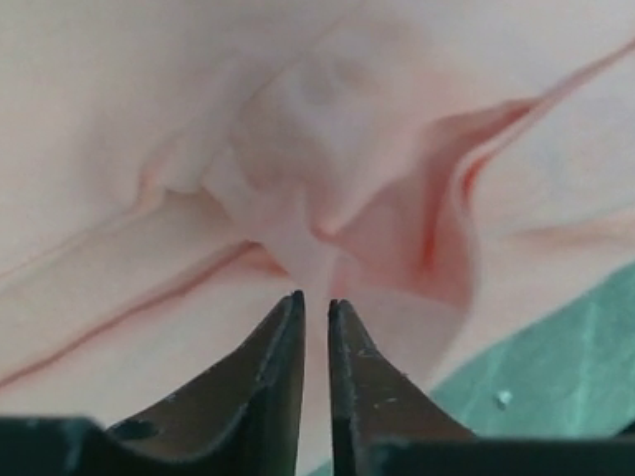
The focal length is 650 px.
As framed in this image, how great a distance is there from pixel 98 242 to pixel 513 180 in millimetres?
135

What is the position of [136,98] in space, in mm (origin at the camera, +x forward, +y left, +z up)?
(172, 48, 37)

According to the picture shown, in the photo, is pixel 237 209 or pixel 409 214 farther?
pixel 409 214

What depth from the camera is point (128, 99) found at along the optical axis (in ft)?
0.563

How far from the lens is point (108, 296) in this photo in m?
0.188

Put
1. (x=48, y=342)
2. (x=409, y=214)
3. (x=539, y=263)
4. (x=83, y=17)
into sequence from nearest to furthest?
(x=83, y=17) → (x=48, y=342) → (x=409, y=214) → (x=539, y=263)

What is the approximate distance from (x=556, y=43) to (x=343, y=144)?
0.087 metres

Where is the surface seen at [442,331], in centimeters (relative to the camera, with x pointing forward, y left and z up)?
(22.8, -4.4, -3.3)

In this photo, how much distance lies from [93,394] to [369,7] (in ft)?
0.466

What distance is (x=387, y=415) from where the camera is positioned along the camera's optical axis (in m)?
0.082

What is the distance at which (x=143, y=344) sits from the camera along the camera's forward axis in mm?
198

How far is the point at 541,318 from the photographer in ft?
0.857

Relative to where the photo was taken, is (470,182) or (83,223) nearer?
(83,223)

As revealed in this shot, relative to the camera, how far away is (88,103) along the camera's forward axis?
168 mm

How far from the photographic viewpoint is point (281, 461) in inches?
4.64

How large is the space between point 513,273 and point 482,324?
2.3 cm

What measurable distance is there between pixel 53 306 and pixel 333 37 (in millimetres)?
110

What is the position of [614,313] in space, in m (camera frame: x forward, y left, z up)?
(0.284, -0.133, -0.034)

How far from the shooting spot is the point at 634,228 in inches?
10.05

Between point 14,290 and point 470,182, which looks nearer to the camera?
point 14,290

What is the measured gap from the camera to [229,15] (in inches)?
6.87

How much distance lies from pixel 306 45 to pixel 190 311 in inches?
3.42

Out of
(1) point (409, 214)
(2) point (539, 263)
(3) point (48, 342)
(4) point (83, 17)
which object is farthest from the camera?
(2) point (539, 263)
